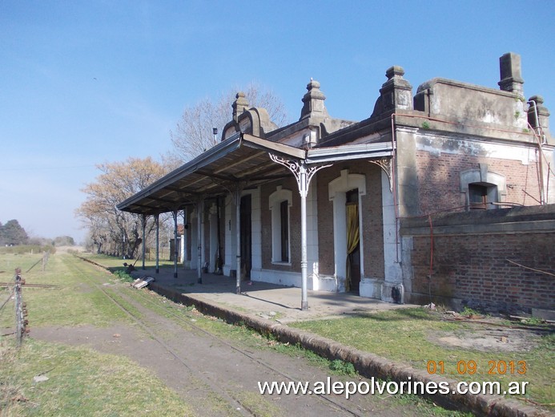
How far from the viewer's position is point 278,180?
49.0 ft

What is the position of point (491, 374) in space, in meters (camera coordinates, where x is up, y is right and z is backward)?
(-1.82, 2.35, -4.64)

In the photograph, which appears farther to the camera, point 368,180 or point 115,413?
point 368,180

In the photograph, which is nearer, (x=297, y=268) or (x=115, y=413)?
(x=115, y=413)

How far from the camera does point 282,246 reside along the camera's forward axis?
15344 mm

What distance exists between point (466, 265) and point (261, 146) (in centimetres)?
474

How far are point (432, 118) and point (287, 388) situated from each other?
7703 mm

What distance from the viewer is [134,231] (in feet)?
130

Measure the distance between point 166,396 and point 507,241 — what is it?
6292mm

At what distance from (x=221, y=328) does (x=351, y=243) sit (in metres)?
4.71

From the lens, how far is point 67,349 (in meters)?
6.88

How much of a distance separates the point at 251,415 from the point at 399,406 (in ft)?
5.04

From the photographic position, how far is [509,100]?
11695 millimetres

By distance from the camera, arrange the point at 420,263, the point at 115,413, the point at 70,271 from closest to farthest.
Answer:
the point at 115,413, the point at 420,263, the point at 70,271

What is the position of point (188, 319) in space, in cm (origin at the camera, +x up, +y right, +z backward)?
(-256, -205, -976)

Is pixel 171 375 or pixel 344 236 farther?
pixel 344 236

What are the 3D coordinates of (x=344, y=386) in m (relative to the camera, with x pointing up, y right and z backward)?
(-2.12, 0.80, -5.03)

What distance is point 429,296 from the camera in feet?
29.7

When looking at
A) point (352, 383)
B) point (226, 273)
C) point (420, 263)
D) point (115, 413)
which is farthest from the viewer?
point (226, 273)

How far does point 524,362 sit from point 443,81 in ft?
24.9

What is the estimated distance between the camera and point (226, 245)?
18984mm

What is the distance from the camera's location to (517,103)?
38.7ft

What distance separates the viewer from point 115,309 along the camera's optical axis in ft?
36.5
